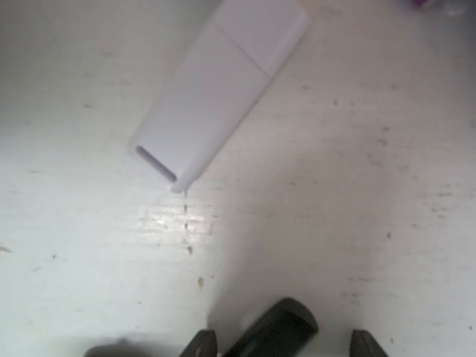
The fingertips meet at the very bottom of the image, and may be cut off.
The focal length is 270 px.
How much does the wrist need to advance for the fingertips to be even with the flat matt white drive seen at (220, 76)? 10 millimetres
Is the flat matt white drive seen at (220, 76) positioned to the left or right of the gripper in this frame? left
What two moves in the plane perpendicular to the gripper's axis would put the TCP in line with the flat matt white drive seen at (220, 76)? left: 14 millimetres / up: 83 millimetres
